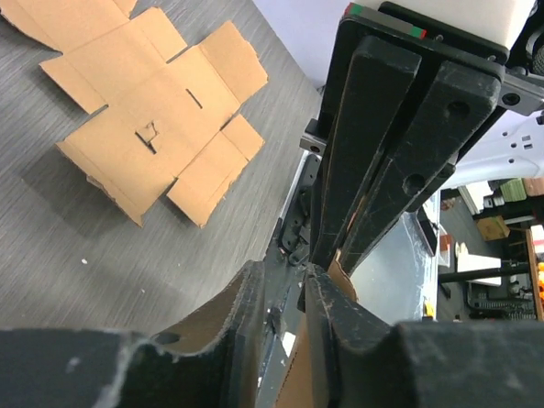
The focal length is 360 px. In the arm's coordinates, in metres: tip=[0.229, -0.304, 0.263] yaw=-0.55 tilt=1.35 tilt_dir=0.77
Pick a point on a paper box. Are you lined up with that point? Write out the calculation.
Paper box: at (165, 127)
Going straight down, the gripper lands at: (70, 314)
Gap right in the picture ~ 0.057 m
Gap up in the picture ~ 0.215 m
Picture right, in the arm's axes = (cos(yaw), sin(yaw)) = (cos(-0.55), sin(-0.55)) = (0.853, -0.523)
Picture up, in the arm's axes = (-sin(yaw), cos(yaw)) = (0.523, 0.853)
Move = gap right * picture right + gap up * picture up = 0.057 * (0.853, -0.523) + 0.215 * (0.523, 0.853) = (0.161, 0.154) m
Goal = tip + move = (0.229, -0.304) + (0.161, 0.154) = (0.390, -0.150) m
Length of the move = sqrt(0.161**2 + 0.154**2) = 0.223 m
Lined up (within 0.02 m)? 0.223 >= 0.02, so no
